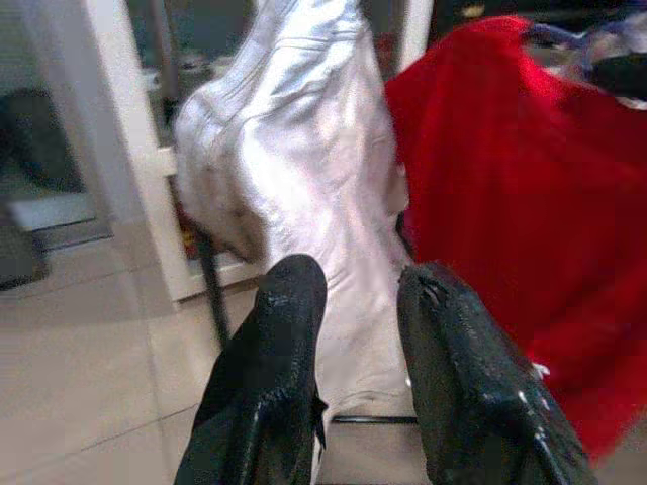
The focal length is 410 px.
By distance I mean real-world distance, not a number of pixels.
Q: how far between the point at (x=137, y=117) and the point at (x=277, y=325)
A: 895 millimeters
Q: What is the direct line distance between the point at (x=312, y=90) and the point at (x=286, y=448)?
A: 319 millimeters
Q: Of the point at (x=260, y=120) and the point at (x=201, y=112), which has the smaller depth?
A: the point at (x=260, y=120)
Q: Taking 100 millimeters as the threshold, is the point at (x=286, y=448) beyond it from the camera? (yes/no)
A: no
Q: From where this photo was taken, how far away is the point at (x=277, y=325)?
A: 69 millimeters
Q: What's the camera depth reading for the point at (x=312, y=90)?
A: 339 millimeters
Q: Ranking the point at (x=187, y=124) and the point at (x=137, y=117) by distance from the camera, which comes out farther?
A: the point at (x=137, y=117)
